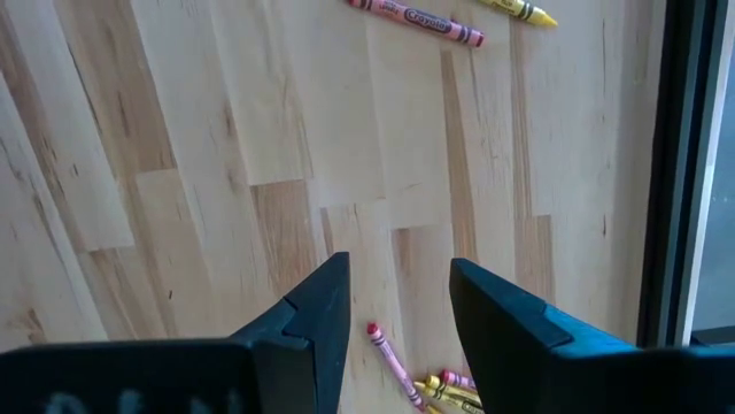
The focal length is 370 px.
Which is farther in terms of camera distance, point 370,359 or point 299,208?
point 370,359

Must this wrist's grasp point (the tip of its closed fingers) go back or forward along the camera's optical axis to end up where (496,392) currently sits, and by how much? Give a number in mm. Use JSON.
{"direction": "back", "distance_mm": 32}

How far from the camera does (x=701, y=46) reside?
8.79 inches

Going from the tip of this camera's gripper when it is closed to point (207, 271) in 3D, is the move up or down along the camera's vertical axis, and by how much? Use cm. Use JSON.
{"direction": "down", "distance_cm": 2.7}

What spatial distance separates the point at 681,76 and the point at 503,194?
0.129 metres

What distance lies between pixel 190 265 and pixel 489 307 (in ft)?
0.802

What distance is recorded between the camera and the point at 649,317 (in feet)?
0.944

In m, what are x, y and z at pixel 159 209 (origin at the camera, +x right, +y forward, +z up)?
(-0.147, 0.254, -0.001)

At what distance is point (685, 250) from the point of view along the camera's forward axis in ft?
0.860

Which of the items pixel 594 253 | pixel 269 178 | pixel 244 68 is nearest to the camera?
pixel 244 68

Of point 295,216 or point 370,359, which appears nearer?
point 295,216

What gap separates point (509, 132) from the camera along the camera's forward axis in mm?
247

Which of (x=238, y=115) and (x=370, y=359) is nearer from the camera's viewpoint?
(x=238, y=115)

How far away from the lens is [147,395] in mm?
37

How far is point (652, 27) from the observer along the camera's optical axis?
0.754 ft

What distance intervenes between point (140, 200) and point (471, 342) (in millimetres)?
246

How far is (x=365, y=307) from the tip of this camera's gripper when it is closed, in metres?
0.181

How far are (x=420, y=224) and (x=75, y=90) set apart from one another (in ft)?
0.778

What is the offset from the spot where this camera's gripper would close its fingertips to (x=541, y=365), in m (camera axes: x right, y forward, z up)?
(0.017, -0.048, -0.007)

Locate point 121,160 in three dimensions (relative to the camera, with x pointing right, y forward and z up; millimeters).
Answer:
(-166, 243, 31)

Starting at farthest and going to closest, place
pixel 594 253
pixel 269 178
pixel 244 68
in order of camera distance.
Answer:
pixel 594 253 > pixel 269 178 > pixel 244 68

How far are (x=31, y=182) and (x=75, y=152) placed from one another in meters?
0.038

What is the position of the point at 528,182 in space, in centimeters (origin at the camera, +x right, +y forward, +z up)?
(10.7, 25.7, 1.8)

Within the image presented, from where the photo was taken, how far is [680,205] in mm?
252

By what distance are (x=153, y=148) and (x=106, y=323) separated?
0.142m

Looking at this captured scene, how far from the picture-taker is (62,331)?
0.911 ft

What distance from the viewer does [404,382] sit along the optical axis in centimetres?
30.0
